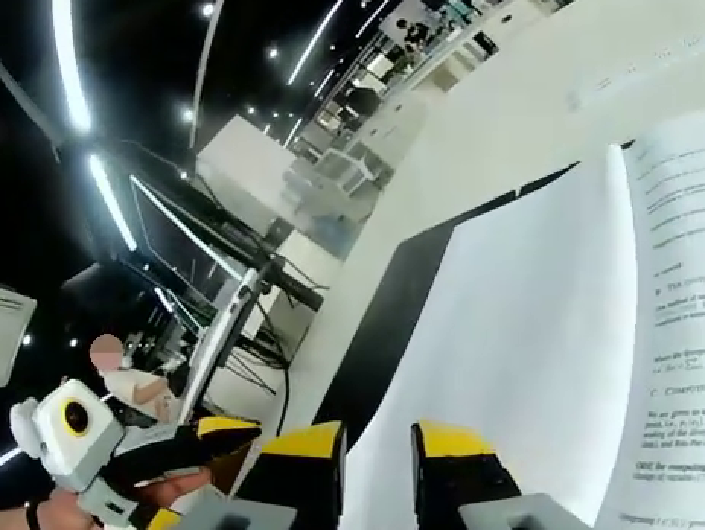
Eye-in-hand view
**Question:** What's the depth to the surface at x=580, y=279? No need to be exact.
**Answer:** 138 millimetres.

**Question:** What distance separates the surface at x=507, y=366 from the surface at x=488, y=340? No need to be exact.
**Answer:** 28 millimetres.

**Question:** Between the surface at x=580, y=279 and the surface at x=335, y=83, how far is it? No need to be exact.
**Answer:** 5371 millimetres.

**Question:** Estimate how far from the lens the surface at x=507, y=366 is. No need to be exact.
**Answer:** 153 millimetres.

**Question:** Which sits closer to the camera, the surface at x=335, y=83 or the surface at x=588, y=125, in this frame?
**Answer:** The surface at x=588, y=125.

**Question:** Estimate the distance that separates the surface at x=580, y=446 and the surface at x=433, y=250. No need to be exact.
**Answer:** 253 millimetres.

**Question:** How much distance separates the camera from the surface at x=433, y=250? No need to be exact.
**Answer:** 325 millimetres.

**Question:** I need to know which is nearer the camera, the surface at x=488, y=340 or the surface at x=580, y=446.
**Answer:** The surface at x=580, y=446.

